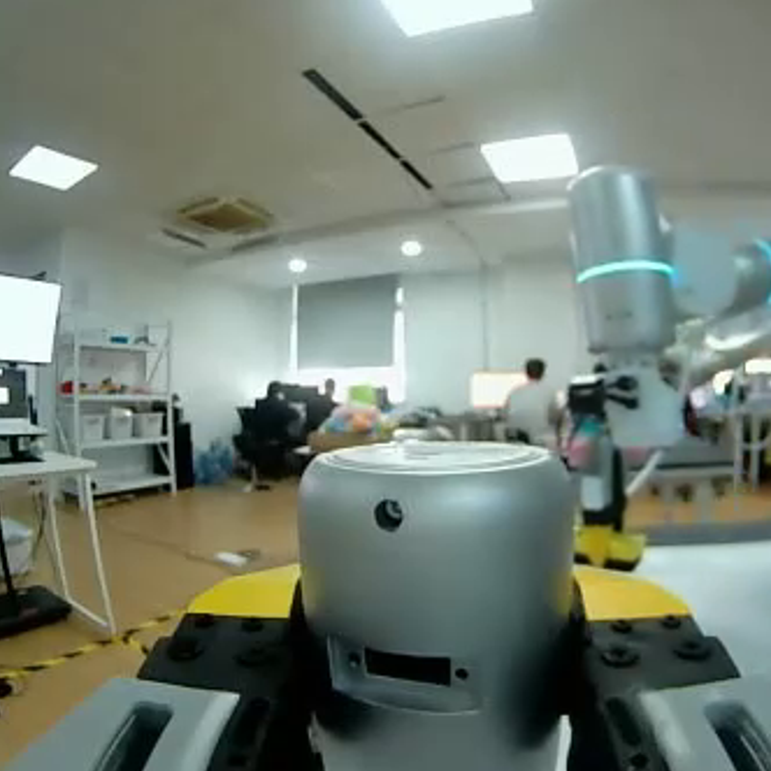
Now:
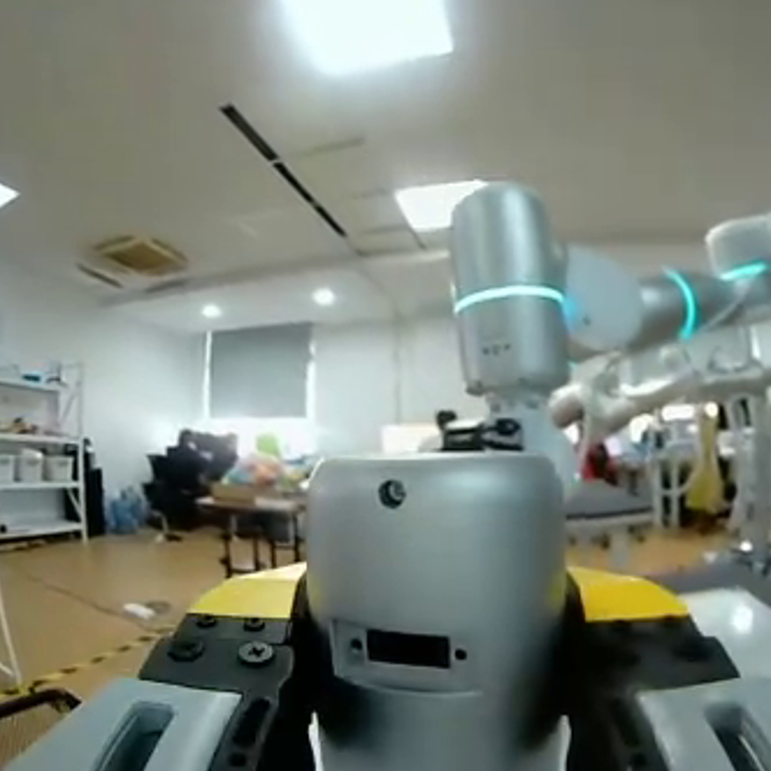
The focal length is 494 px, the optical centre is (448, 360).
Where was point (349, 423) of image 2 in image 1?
[438, 371]
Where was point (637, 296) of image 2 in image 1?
[731, 264]
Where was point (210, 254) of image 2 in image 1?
[296, 211]
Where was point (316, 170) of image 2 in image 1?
[401, 127]
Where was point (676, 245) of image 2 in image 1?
[762, 197]
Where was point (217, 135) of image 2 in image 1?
[298, 99]
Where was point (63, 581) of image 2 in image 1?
[155, 533]
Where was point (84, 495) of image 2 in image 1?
[173, 450]
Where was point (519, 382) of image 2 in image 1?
[637, 344]
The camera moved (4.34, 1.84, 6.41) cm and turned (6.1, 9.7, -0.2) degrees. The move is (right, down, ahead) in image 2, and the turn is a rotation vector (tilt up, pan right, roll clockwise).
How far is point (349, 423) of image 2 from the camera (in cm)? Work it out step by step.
Same point in image 1: (438, 371)
Lens distortion: small
With the camera's turn undone = (438, 371) rotated by (-6.1, -9.7, 0.2) degrees = (353, 425)
Parallax in x = 353 - 349 = 4 px, too small to triangulate
Estimated depth ≈ 503.8 cm
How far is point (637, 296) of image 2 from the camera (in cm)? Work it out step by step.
Same point in image 1: (731, 264)
Lens distortion: too large to triangulate
Estimated depth ≈ 48.9 cm
